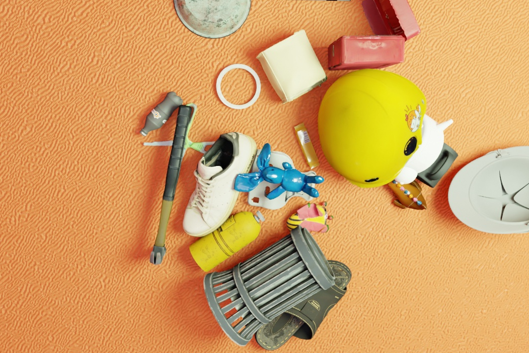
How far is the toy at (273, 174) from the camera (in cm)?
92.8
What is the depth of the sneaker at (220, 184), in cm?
94.1
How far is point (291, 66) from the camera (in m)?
0.904
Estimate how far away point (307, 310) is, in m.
0.989
